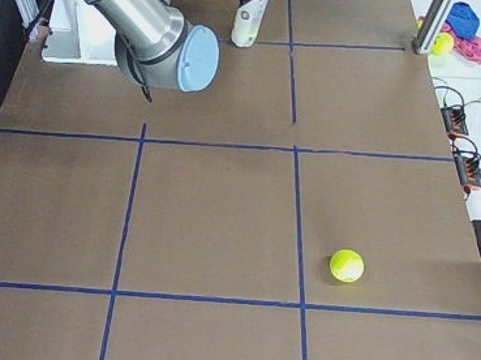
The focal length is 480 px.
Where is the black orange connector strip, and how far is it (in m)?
(468, 166), 1.288 m
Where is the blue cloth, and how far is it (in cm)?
(463, 20), 166.9 cm
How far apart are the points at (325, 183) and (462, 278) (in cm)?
35.7
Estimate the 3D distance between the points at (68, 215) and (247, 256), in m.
0.426
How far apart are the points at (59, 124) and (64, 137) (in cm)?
4.8
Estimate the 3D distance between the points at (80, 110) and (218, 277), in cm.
60.2
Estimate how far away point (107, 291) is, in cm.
102.7
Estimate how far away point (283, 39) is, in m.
1.482
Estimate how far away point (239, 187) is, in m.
1.176
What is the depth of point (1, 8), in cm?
144.9
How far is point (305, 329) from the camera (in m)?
0.980
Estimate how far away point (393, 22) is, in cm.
152.8
